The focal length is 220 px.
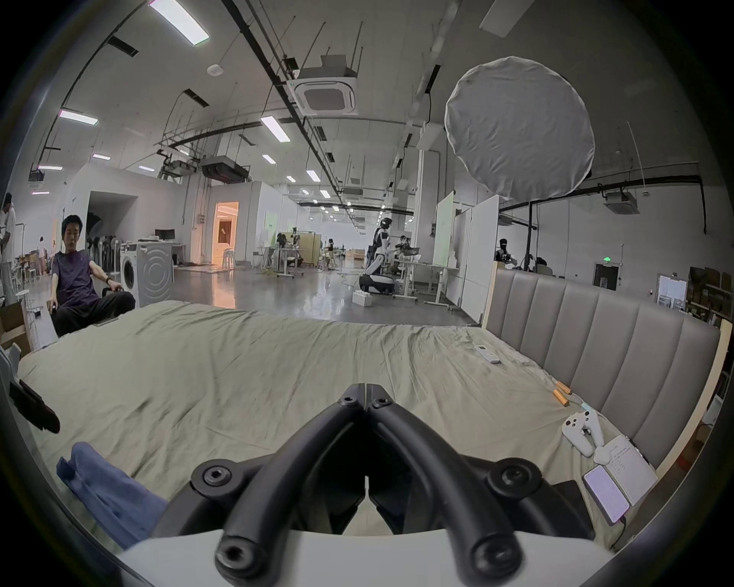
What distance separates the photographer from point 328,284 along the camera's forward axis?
16.584ft

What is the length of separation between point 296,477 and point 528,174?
1390mm

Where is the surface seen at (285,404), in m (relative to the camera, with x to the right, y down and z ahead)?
(-0.187, 0.254, 0.433)

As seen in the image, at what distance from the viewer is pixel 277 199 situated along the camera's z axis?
7.197 metres

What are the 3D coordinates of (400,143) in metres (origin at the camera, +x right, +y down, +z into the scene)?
(1.018, -4.693, 5.686)

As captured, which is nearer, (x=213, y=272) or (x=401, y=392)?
(x=401, y=392)

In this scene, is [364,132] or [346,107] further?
[364,132]

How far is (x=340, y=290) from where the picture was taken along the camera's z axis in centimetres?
448.3

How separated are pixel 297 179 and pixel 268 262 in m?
3.367

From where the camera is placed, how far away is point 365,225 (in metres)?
7.244

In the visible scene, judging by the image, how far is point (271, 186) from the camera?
673.6 centimetres

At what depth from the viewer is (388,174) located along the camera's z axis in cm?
714.8

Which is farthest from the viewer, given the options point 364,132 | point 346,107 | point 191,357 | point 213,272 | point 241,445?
point 364,132

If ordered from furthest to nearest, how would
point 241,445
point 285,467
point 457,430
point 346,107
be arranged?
point 346,107, point 457,430, point 241,445, point 285,467

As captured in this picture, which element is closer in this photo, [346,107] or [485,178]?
[485,178]

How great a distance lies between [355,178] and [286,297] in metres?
6.016

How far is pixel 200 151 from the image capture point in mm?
4664

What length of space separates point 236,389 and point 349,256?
22.502 feet

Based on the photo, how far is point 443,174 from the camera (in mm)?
5507

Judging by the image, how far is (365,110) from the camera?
181.68 inches

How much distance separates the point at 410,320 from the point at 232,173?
7062mm

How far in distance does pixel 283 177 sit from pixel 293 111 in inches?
167.25

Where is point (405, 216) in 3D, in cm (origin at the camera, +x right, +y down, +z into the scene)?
(129.6, -262.7, 697.1)
